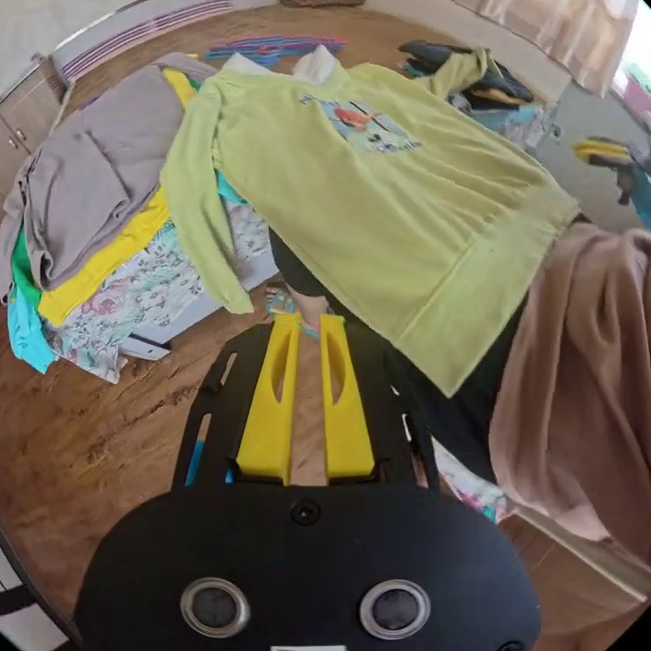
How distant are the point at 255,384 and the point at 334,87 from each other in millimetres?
557

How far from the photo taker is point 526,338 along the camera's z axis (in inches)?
7.14

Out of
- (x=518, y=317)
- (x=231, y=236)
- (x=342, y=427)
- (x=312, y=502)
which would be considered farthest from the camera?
(x=231, y=236)

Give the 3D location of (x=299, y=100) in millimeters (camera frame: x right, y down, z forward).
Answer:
(-39, -357, 305)

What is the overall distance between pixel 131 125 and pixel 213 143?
24.9 centimetres

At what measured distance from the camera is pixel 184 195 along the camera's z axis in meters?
0.284

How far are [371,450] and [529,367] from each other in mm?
196

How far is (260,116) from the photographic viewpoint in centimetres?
28.7

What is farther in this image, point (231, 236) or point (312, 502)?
point (231, 236)

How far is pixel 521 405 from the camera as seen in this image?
0.174 m

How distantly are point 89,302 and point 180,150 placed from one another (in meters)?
0.290

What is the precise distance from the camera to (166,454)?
2.230 ft

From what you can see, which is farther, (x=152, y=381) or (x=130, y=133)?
(x=152, y=381)

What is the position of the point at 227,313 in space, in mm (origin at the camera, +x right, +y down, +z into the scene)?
(-330, -38, 815)

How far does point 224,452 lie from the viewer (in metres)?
0.063

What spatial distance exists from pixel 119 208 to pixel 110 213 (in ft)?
0.057

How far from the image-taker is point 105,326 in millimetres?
404

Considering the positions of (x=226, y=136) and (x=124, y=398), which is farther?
(x=124, y=398)

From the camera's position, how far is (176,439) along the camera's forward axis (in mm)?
711

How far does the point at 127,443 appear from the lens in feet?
2.200

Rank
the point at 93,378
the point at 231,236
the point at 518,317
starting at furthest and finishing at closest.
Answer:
the point at 93,378 → the point at 231,236 → the point at 518,317

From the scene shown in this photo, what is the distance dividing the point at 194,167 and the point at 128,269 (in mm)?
201

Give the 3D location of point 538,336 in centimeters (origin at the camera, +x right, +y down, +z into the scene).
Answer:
(18.7, 1.2, 17.6)
